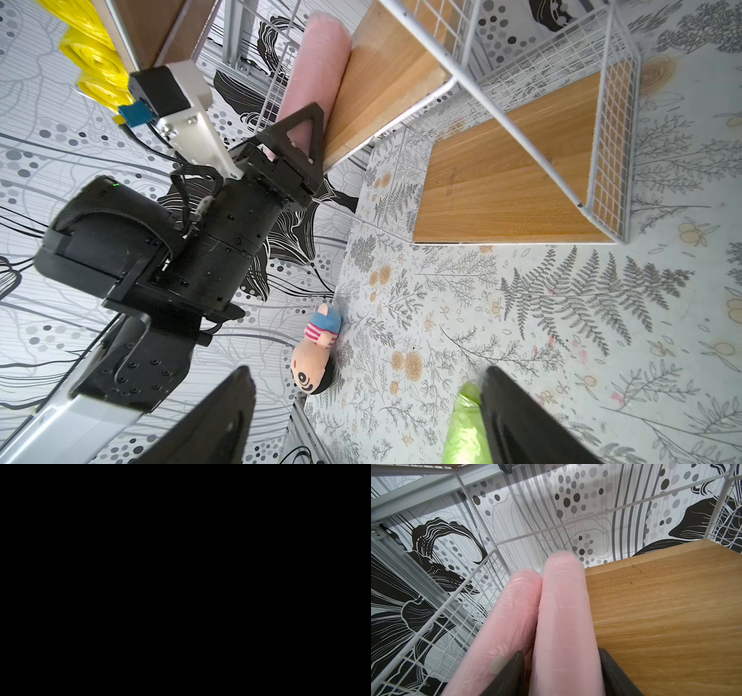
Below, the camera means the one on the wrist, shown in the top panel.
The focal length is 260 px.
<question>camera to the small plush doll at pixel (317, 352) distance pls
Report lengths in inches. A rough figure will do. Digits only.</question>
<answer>23</answer>
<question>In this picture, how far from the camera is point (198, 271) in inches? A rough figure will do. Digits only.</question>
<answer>8</answer>
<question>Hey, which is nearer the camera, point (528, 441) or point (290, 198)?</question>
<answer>point (528, 441)</answer>
